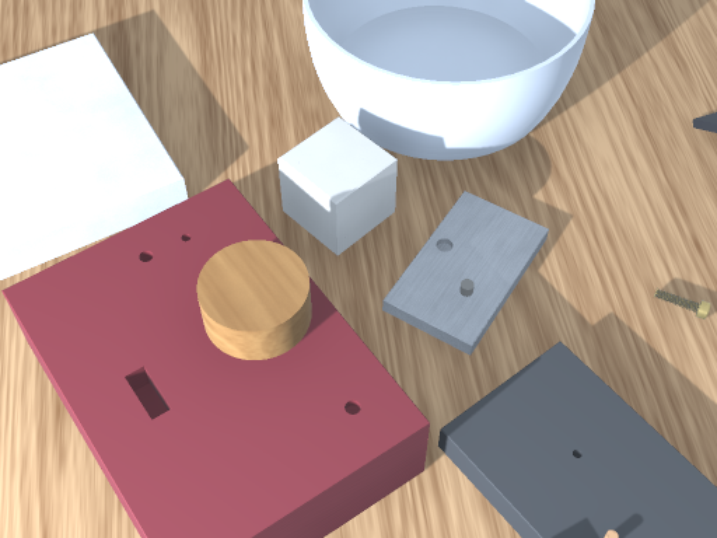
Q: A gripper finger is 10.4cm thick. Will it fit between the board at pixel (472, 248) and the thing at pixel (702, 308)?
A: no
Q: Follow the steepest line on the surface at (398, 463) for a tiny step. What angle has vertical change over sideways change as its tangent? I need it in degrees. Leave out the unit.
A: 90
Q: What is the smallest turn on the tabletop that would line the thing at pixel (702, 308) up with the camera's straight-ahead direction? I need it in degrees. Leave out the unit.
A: 64
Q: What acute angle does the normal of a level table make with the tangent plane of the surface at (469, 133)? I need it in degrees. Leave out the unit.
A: 11
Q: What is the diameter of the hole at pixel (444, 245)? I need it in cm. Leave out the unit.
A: 0.9
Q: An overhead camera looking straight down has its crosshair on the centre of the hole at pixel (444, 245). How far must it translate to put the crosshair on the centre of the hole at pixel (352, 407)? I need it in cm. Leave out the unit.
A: 13.2
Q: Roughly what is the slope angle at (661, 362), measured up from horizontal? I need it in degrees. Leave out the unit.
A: 0
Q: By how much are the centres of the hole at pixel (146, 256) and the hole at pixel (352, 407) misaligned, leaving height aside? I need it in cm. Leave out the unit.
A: 13.3
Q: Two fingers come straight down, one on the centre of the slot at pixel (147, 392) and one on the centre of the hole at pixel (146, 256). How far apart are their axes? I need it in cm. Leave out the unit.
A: 7.7
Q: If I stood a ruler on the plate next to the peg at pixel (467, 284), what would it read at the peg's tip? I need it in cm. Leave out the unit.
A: 0.6
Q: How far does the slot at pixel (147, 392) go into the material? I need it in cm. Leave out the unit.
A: 1.5
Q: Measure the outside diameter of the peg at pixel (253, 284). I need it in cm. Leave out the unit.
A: 5.1
